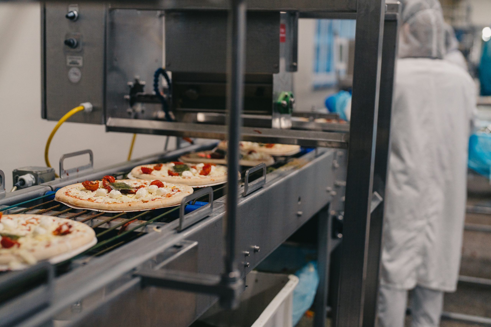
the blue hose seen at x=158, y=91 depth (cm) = 181.7
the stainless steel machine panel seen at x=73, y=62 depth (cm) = 178.2
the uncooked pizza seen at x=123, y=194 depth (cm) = 146.1
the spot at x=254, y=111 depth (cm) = 181.5
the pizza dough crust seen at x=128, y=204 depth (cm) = 137.4
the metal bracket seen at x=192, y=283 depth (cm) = 110.8
